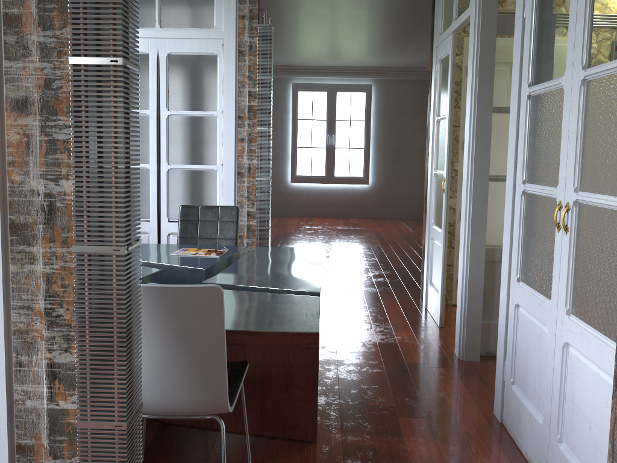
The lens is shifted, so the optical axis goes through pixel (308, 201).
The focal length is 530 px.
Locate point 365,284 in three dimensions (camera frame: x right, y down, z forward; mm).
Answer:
(569, 831, 5332)

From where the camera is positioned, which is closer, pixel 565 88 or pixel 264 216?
pixel 565 88

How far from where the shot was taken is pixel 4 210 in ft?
3.92

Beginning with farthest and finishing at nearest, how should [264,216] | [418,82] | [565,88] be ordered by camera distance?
[418,82] → [264,216] → [565,88]

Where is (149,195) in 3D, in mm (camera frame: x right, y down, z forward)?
(-1401, -58, 4690)

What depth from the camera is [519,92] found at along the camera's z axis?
2474mm

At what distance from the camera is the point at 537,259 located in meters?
2.28

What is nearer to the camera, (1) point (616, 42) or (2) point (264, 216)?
(1) point (616, 42)

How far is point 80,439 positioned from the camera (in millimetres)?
1188

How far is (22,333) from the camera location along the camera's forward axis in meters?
1.19

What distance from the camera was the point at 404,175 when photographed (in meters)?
10.8

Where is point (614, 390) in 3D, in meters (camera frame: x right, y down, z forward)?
(0.65, 0.40, 1.13)

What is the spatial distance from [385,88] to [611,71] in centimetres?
914

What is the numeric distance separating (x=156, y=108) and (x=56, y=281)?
328 centimetres

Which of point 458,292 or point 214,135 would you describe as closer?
point 458,292

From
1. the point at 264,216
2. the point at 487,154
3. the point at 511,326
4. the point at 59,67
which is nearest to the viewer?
the point at 59,67

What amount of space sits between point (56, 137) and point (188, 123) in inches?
140

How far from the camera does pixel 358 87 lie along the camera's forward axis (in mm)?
10521

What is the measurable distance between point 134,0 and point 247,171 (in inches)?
123

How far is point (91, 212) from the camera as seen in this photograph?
115 cm

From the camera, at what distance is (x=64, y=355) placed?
1.20 meters

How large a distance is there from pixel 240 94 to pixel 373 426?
2.69m

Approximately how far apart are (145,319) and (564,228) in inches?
59.2
